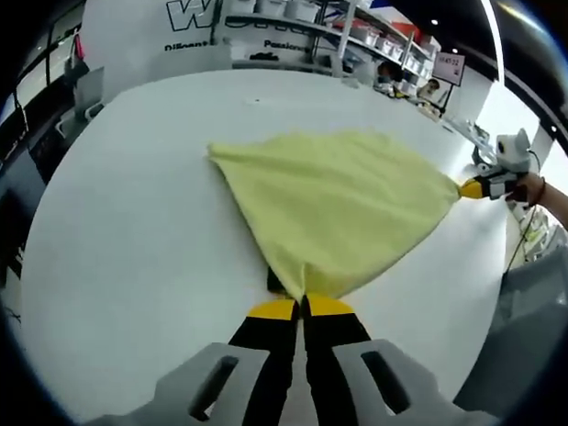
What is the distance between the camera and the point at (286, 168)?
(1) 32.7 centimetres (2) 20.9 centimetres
2
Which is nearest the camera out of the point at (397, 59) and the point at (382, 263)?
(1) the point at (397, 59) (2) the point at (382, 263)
2
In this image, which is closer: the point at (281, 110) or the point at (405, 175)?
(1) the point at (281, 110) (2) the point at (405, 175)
2
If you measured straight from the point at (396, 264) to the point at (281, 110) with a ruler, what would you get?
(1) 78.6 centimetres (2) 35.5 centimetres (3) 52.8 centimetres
2
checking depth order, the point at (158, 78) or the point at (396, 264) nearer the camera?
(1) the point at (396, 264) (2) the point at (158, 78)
1
